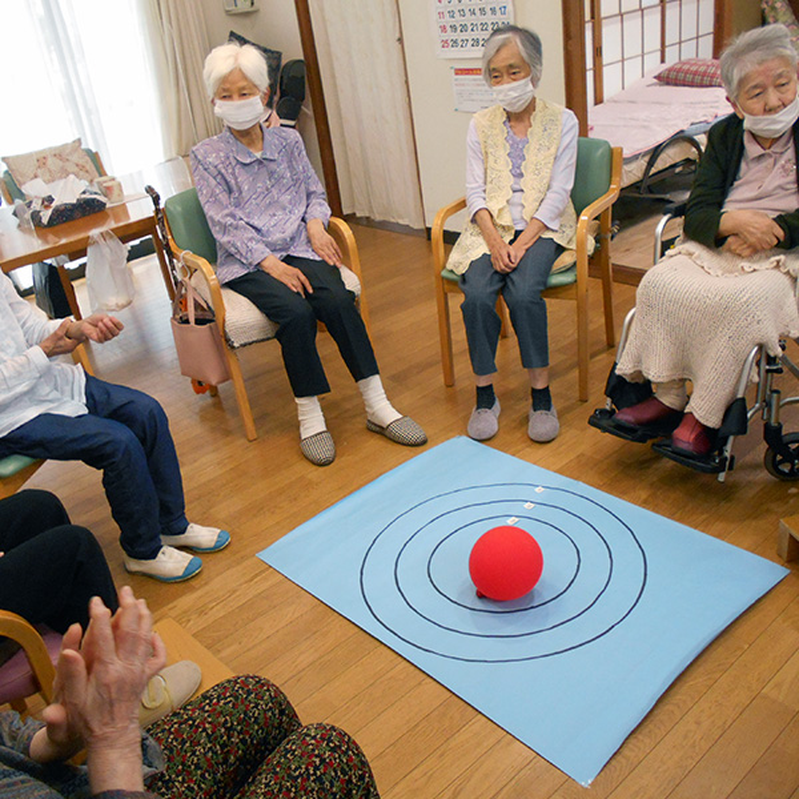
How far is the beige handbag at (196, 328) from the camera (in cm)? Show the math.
Edge pixels: (184, 281), (209, 388)
Real span ≈ 37.3 cm
Span in the image = √((209 - 184)² + (388 - 281)²) = 110 px
Focal length ≈ 800 px
Depth = focal length · real span / span in the image = 800 · 37.3 / 110 = 271.3 cm
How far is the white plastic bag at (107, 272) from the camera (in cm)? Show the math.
Edge pixels: (101, 231), (113, 312)
Real span ≈ 36.8 cm
Span in the image = √((113 - 101)² + (312 - 231)²) = 82 px
Depth = focal length · real span / span in the image = 800 · 36.8 / 82 = 359.0 cm
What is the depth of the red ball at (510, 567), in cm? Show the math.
Edge pixels: (506, 525), (505, 601)
Real span ≈ 17.6 cm
Span in the image = √((506 - 505)² + (601 - 525)²) = 76 px
Depth = focal length · real span / span in the image = 800 · 17.6 / 76 = 185.3 cm
